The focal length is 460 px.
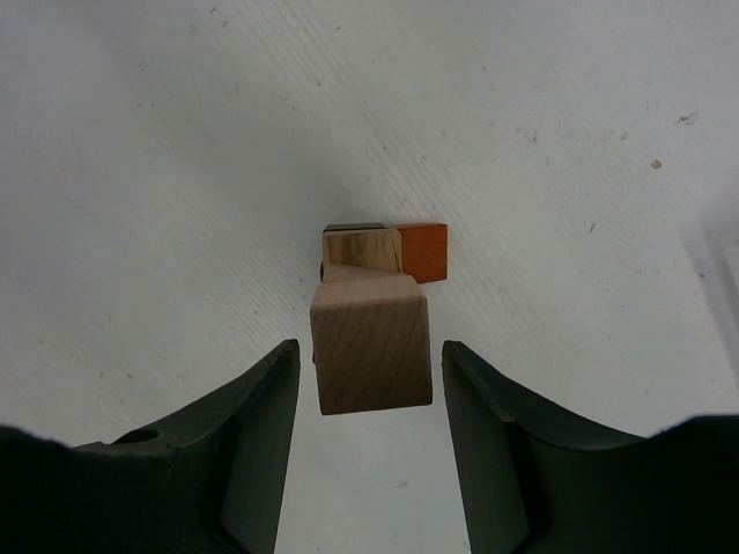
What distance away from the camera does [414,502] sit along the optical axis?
27.3cm

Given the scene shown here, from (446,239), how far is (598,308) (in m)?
0.098

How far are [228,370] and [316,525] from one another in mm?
112

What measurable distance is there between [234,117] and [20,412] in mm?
201

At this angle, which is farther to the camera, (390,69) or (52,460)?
(390,69)

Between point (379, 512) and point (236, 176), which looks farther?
point (379, 512)

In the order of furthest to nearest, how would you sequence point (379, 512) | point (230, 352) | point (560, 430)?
point (379, 512) → point (230, 352) → point (560, 430)

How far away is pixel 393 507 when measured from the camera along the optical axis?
27.4 centimetres

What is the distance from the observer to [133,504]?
2.04 inches

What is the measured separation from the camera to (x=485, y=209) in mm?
240

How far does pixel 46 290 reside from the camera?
24.1 centimetres

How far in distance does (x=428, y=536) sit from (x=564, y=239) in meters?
0.197

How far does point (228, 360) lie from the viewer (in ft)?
0.823

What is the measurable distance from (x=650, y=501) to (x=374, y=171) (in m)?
0.208

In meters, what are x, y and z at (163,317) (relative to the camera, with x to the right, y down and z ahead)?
(-0.110, 0.022, 0.245)

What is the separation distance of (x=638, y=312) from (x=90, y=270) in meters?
0.301

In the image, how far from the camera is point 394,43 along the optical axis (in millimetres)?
223

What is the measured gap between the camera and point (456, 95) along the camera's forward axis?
229 mm

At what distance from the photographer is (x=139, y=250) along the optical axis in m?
0.238

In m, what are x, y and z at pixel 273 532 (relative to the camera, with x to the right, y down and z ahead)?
(-0.023, 0.061, 0.106)

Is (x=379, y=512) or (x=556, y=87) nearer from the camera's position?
(x=556, y=87)

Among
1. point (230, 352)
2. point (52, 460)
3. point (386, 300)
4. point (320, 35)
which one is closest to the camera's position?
point (52, 460)

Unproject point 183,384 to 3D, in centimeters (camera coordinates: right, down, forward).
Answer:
(-10.3, 6.0, 25.2)
